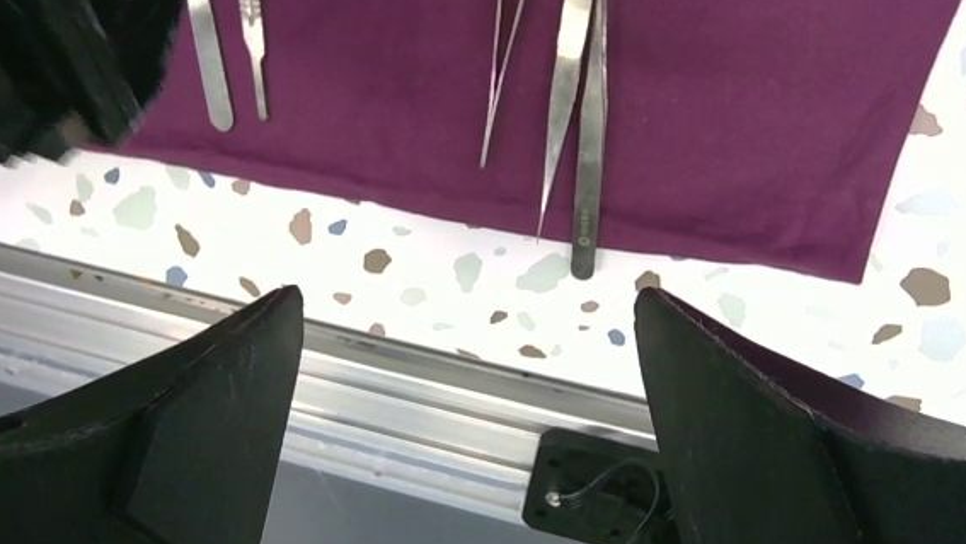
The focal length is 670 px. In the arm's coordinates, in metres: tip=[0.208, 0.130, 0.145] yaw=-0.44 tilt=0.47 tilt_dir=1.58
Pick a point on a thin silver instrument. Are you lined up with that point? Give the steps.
Thin silver instrument: at (215, 87)
Spot straight below the gripper: (544, 119)
Error right in the picture ≈ -0.144 m
Error up in the picture ≈ 0.005 m
Picture right, in the arm's axes = (cos(yaw), sin(yaw)) = (cos(-0.44), sin(-0.44)) = (0.905, -0.426)
Picture up, in the arm's axes = (-sin(yaw), cos(yaw)) = (0.426, 0.905)
Move = error right × picture right + error up × picture up = -0.144 × (0.905, -0.426) + 0.005 × (0.426, 0.905) = (-0.128, 0.066) m
Target = tip + move = (0.208, 0.130) + (-0.128, 0.066) = (0.080, 0.196) m
Distance to move = √((-0.128)² + 0.066²) = 0.144 m
Lined up (within 0.02 m)? 0.144 ≥ 0.02, so no
